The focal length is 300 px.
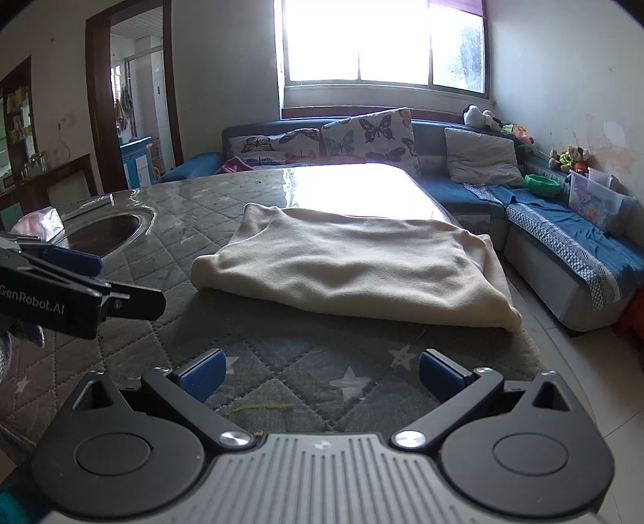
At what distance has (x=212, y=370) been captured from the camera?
0.109 metres

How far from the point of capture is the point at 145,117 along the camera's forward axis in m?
3.184

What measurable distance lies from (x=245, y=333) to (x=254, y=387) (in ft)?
0.169

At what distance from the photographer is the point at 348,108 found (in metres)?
2.127

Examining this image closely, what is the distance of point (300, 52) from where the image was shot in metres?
2.137

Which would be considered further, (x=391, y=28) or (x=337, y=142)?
(x=391, y=28)

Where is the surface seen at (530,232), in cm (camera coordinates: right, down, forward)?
(102.9, -23.6, 121.5)

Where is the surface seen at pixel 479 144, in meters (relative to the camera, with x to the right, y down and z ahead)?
(1.095, -0.948, 1.731)

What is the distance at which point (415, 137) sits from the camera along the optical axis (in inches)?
71.70

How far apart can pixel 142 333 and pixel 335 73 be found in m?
2.826

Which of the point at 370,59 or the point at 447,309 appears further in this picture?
the point at 370,59

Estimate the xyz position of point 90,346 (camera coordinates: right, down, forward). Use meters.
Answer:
(-0.201, 0.057, 0.197)

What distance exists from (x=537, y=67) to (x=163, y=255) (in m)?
2.759

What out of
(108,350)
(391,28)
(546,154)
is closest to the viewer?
(108,350)

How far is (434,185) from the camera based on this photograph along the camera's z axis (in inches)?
64.32

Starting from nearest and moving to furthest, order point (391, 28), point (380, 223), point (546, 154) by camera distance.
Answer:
point (380, 223), point (546, 154), point (391, 28)

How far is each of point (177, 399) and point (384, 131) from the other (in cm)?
197.9

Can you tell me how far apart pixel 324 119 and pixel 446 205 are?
3.341ft

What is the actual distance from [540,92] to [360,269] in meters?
2.590

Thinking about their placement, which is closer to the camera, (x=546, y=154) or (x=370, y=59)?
(x=546, y=154)

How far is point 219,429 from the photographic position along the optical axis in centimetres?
6.1

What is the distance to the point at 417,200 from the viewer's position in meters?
0.451

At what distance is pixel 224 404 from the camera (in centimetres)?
16.2
